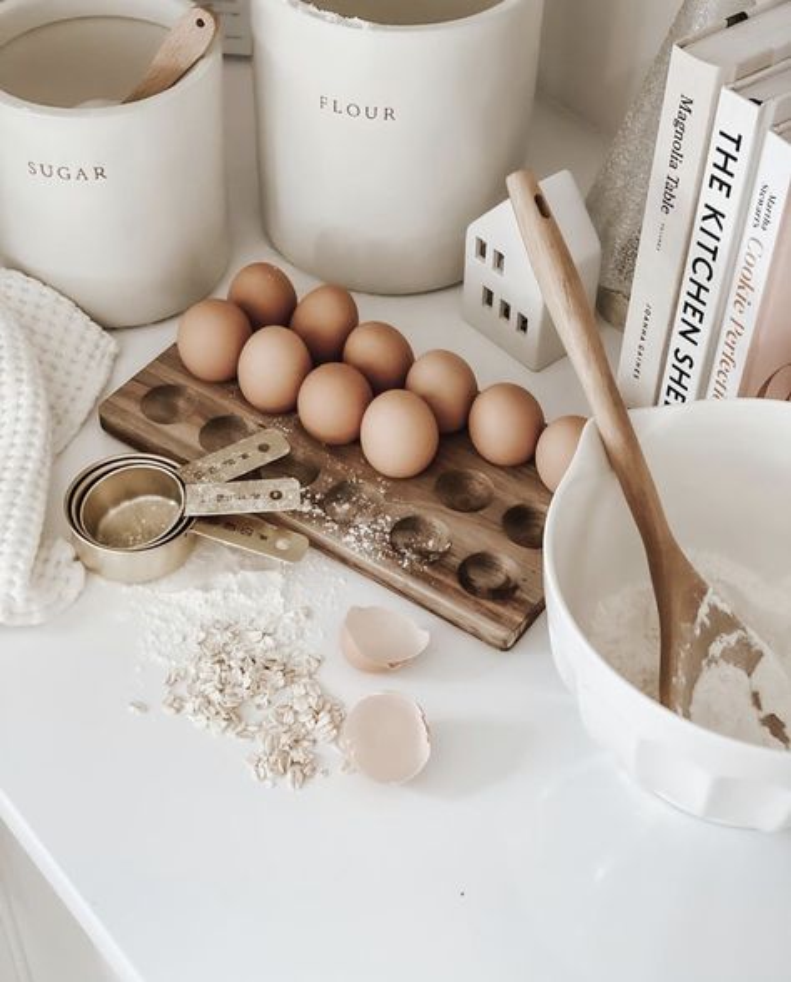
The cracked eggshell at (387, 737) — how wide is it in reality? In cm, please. Somewhere near 4.8 cm.
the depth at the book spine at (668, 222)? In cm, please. Looks like 128.0 cm.
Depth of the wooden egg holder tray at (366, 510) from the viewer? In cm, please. I'd estimate 133.1 cm.
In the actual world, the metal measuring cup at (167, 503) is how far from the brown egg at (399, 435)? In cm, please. The distance is about 15.1 cm.
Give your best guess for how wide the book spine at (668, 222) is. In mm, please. 28 mm or so.
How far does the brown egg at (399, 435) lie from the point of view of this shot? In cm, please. About 132.1 cm from the camera.
